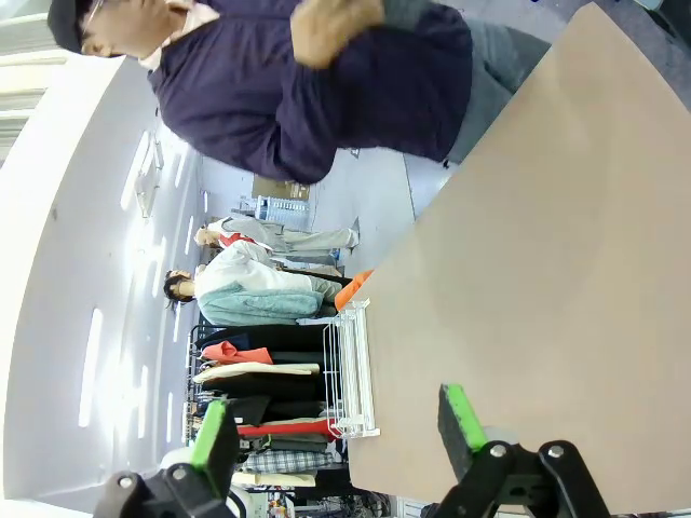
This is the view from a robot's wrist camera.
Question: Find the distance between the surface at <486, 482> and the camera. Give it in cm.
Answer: 8.6 centimetres

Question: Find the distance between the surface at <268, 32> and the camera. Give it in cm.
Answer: 60.4 centimetres

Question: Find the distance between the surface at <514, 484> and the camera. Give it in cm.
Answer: 8.9 centimetres

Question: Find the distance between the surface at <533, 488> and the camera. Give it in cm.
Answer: 8.7 centimetres

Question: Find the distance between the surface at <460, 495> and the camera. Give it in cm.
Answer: 8.4 centimetres

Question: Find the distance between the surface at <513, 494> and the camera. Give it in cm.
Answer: 9.2 centimetres

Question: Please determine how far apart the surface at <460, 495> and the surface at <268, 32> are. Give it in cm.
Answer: 72.4 centimetres

